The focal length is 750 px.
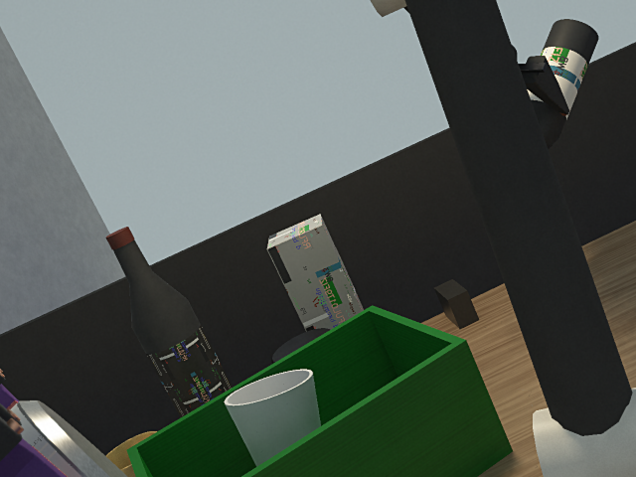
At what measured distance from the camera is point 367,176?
1.175 meters

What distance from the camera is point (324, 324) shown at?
931 mm

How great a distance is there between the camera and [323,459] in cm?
61.6

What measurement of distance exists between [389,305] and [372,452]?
0.596 metres

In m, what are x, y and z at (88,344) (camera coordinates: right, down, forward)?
(-0.354, 0.164, 1.173)

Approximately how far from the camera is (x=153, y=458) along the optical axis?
75.9 centimetres

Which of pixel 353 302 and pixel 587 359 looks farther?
pixel 353 302

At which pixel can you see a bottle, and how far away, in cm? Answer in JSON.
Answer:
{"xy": [169, 331], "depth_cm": 91.7}

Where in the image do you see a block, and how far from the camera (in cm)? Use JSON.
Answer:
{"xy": [456, 303], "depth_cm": 97.1}

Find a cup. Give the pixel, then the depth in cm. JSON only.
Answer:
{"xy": [275, 412], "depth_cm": 67.9}

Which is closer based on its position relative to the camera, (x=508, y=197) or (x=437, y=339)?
(x=508, y=197)

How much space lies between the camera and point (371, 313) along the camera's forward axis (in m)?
0.828

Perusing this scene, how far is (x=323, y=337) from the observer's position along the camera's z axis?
2.675 ft

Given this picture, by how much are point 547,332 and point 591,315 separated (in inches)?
1.08

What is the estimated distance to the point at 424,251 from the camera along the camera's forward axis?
1.210 meters

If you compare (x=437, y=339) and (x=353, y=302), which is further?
(x=353, y=302)

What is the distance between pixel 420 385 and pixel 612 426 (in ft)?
0.771

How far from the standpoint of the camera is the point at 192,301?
3.869ft

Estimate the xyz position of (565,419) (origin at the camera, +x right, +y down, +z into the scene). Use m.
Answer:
(0.146, 0.107, 0.435)

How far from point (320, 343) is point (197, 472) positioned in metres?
0.184
